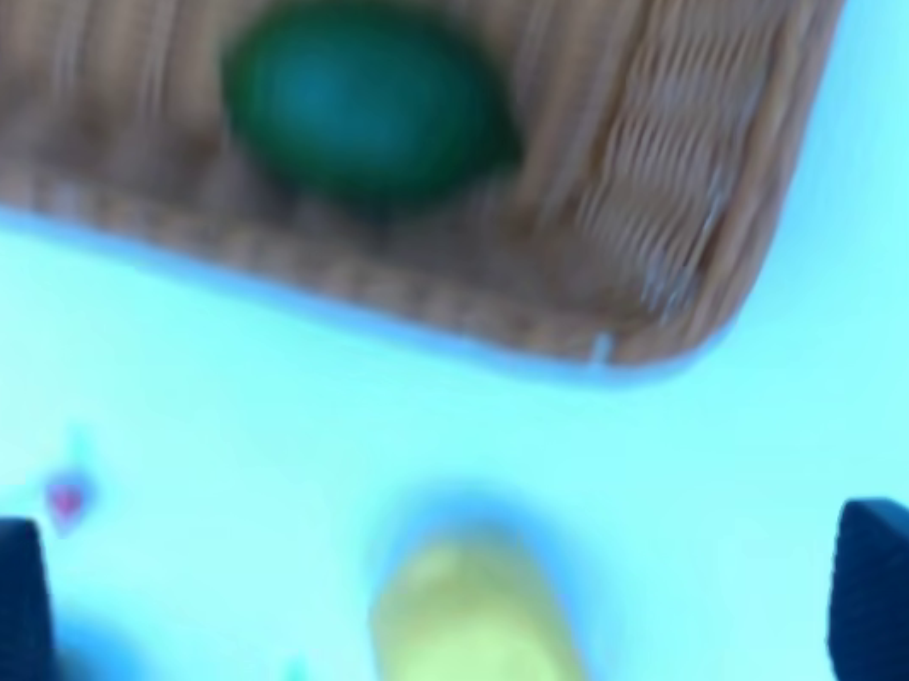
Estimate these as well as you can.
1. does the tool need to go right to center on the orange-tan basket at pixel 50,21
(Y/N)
N
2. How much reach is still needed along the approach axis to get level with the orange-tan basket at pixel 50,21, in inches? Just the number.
8.1
